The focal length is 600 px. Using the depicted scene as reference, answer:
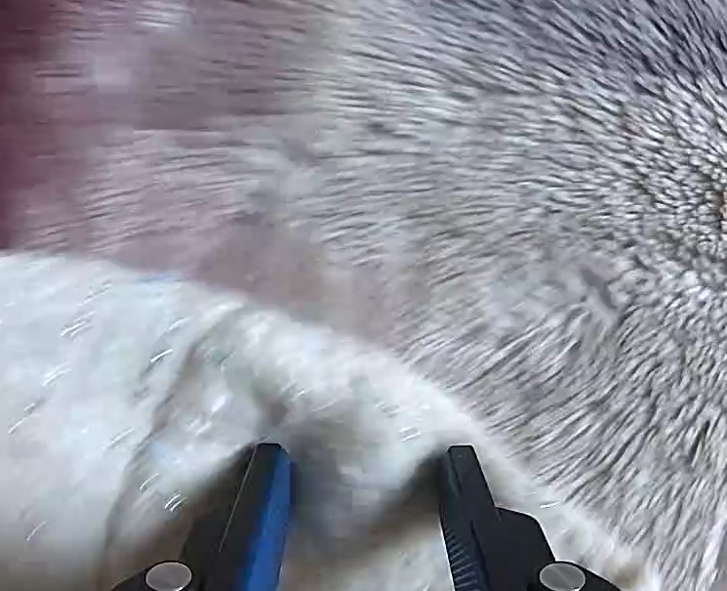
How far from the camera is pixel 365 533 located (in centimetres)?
10.4

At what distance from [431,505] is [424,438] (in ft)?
0.042

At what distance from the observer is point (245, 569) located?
0.249 ft

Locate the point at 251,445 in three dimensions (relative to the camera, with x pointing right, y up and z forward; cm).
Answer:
(-2.0, -2.7, 10.7)

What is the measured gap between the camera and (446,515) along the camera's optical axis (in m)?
0.097

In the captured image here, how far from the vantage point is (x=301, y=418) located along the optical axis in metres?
0.105

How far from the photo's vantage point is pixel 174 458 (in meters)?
0.102

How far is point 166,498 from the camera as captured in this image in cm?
10.0

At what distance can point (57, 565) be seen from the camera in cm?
9.4

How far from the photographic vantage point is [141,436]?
0.337ft

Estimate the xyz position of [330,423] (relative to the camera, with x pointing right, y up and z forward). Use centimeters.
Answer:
(-0.6, -2.2, 10.5)

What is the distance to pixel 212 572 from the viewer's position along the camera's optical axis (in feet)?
0.245

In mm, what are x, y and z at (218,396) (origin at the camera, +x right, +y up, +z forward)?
(-26, -18, 105)
